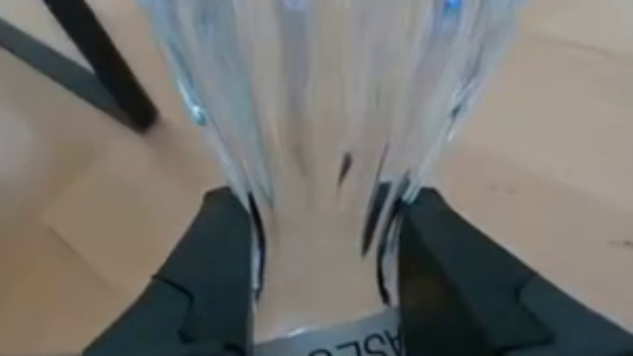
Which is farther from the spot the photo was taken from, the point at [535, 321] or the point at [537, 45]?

the point at [537, 45]

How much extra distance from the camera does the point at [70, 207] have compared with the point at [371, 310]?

around 12.6cm

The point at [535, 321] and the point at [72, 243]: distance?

around 17.6cm

